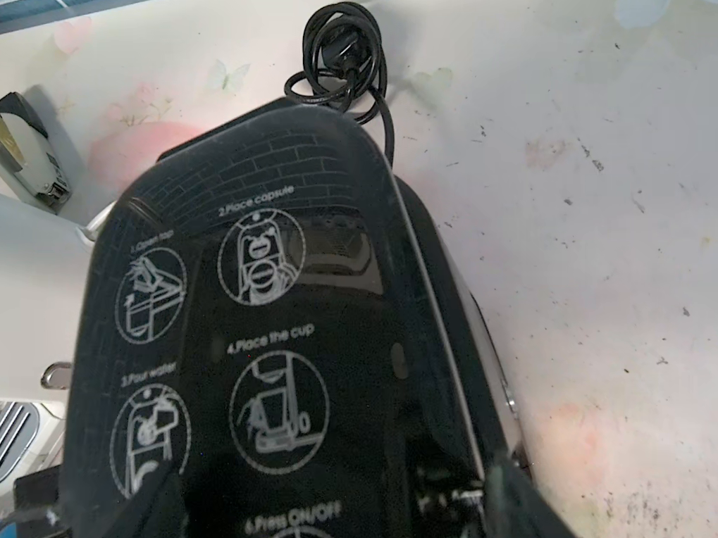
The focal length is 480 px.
How much should the end effector move right or left, up or down, and forward or back to get to the black coffee machine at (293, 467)?
To touch the black coffee machine, the robot must shift its gripper 0.5 centimetres left, 1.0 centimetres up and 0.5 centimetres back.
